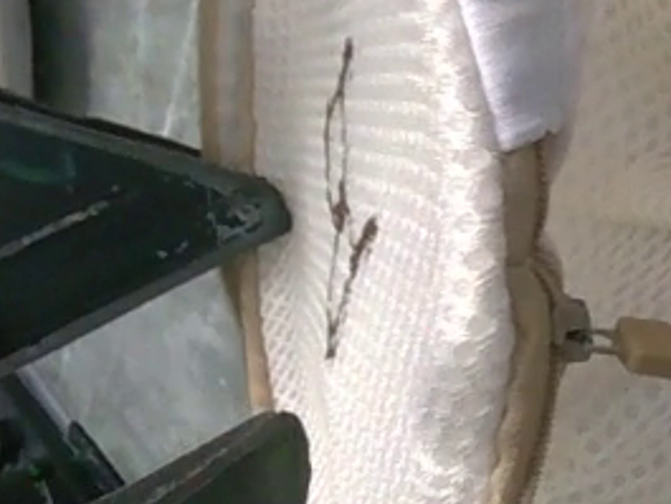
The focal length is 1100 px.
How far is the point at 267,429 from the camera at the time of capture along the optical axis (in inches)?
5.51

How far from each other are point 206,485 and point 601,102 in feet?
0.25

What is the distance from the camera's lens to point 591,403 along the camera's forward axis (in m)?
0.17

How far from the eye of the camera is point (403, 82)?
168 mm

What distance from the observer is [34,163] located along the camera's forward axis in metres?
0.26

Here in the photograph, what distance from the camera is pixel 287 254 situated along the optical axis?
256 millimetres

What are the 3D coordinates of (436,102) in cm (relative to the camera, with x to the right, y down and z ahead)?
(1.4, -2.1, 15.5)

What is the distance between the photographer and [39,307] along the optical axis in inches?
10.32

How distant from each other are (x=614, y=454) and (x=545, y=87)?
6.5 centimetres

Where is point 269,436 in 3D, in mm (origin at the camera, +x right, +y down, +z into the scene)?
(-7, 22, 138)

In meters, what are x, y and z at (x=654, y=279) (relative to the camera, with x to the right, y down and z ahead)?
(0.050, 0.004, 0.168)

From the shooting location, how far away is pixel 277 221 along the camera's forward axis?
0.841ft

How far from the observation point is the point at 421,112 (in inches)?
6.38

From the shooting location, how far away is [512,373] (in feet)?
0.49

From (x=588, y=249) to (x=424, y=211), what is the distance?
0.03 m

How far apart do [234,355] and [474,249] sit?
0.23 metres

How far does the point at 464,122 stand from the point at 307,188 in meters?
0.09

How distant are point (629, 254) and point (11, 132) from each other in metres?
0.15
